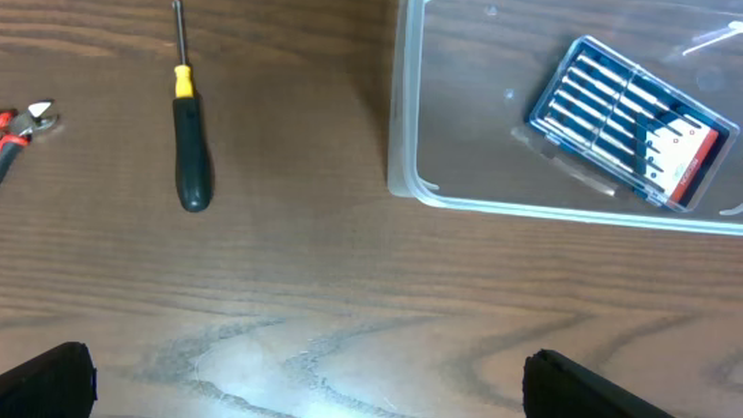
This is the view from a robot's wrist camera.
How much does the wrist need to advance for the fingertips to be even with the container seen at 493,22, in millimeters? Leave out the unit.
282
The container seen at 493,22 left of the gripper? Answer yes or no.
no
